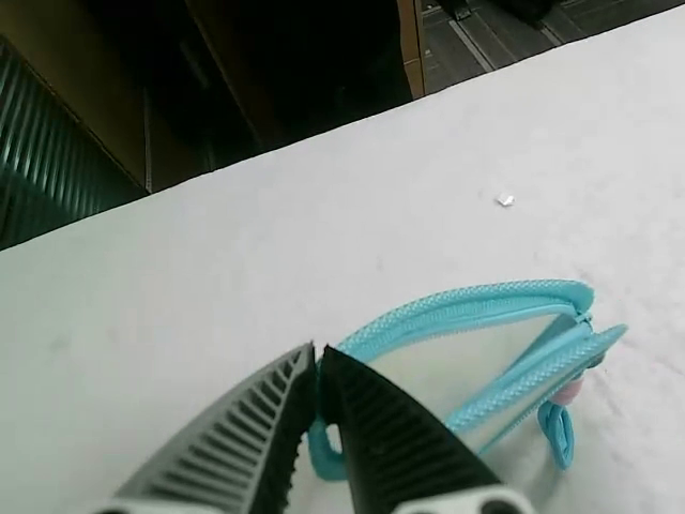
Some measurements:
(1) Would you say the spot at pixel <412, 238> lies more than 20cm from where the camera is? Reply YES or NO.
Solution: YES.
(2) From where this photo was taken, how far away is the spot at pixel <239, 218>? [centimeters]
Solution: 43.9cm.
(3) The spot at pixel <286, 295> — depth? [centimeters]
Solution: 38.9cm.
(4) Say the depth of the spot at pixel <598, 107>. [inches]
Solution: 16.3in.
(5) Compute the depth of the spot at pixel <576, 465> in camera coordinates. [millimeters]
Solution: 286mm.
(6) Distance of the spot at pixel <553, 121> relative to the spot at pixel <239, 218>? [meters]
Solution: 0.288m.
